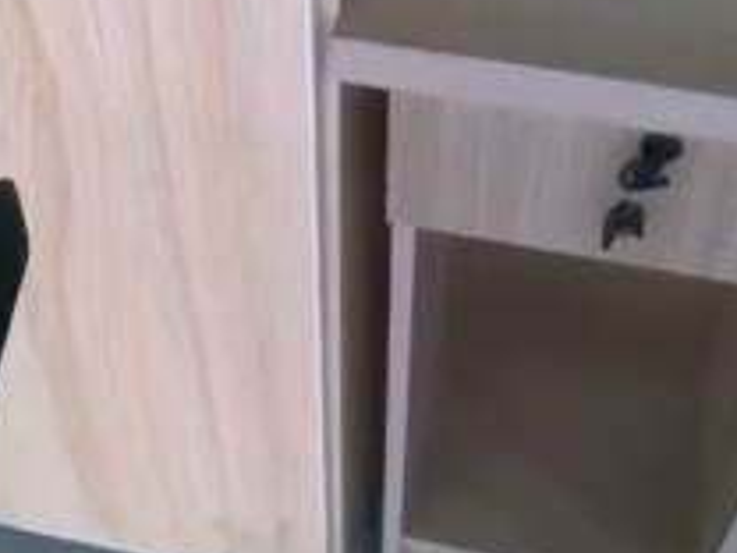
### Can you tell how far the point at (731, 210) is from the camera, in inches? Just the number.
24.0

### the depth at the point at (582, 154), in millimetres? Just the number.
597

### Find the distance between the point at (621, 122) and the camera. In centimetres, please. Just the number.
56.2

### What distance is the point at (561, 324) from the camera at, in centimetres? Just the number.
111.8

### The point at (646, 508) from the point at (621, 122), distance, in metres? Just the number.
0.539

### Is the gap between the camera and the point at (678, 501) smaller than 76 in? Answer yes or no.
Yes.

